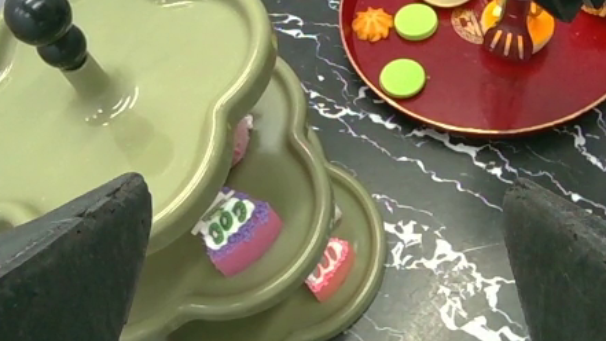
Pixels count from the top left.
Input: Horizontally speaking, would a leftward step take the gripper away from the pink cake slice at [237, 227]?
Output: no
Input: Would the fingertips end up beyond the pink cake slice if the gripper moved forward exactly 2 inches?
Output: no
Input: Judging by the picture, is the gripper right of the round red tray at [488, 95] or left of it?
Output: left
Input: If the gripper moves 16 inches forward, will its fingertips undershoot the round red tray at [488, 95]?
Output: no
Input: Up or down: where is the pink cake slice in the image relative to the round red tray at [488, 95]?
Output: down
